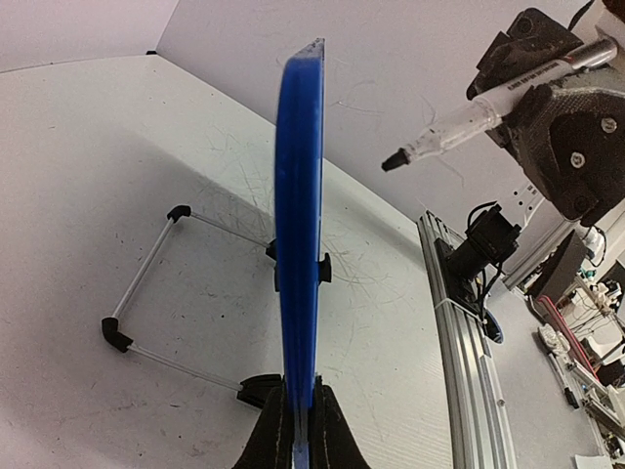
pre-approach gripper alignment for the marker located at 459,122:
right by 39 millimetres; up by 79 millimetres
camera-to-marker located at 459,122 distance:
76 millimetres
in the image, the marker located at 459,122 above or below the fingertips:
above
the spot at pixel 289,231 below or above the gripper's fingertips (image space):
above
